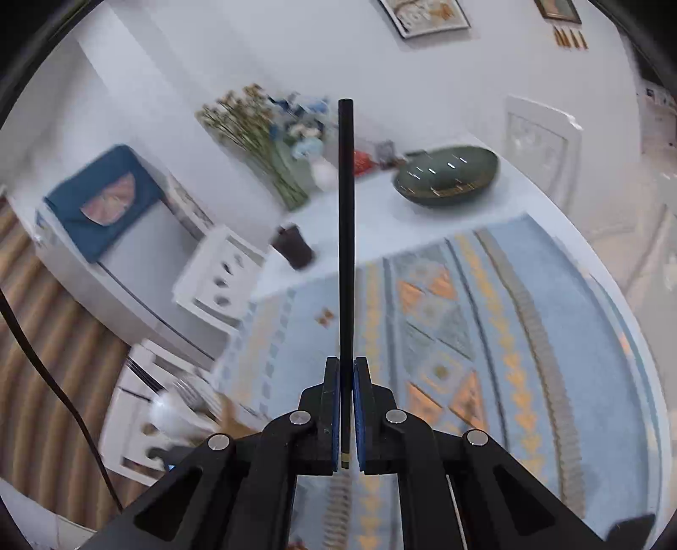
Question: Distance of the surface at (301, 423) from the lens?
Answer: The surface at (301, 423) sits about 0.072 meters away.

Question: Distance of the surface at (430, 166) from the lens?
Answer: The surface at (430, 166) sits about 0.595 meters away.

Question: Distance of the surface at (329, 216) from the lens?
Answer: The surface at (329, 216) sits about 0.794 meters away.

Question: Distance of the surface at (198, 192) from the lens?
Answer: The surface at (198, 192) sits about 0.836 meters away.

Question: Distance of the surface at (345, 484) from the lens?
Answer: The surface at (345, 484) sits about 0.272 meters away.

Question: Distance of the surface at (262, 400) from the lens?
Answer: The surface at (262, 400) sits about 0.428 meters away.

